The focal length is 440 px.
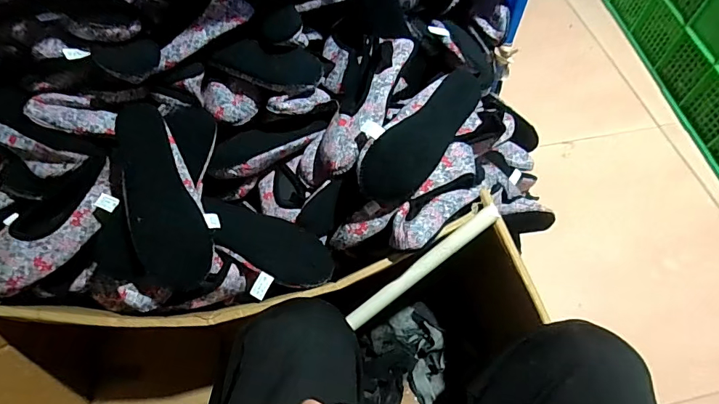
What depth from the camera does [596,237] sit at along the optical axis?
0.972 metres

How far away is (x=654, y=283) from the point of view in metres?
0.931

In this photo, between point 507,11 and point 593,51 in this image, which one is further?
point 593,51

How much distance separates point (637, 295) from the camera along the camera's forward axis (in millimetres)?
918

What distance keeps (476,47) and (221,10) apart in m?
0.466

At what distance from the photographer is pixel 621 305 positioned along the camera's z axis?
904mm

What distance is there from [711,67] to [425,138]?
98.8cm

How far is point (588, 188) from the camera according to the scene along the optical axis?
1.059m

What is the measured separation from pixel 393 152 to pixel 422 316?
0.327 m

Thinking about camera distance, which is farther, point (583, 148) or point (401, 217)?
point (583, 148)

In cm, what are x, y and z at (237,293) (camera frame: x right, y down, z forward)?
(-17.9, 13.3, 63.6)

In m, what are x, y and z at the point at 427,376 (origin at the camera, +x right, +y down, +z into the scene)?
(0.120, 0.308, 0.769)

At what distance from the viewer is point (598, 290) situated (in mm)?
913

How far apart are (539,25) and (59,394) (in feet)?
5.275

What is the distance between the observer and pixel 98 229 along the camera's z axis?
0.631 meters

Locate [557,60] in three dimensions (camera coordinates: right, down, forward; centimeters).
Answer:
(62.2, -44.4, 136.9)

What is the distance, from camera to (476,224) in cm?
63.9

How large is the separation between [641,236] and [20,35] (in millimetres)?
1258

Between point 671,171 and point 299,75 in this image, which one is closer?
point 299,75

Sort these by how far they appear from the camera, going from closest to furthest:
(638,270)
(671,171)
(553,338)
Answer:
(553,338) → (638,270) → (671,171)

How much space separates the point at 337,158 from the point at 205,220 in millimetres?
209

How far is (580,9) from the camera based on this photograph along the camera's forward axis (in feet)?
4.882

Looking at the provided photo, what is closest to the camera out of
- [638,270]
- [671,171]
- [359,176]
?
[359,176]
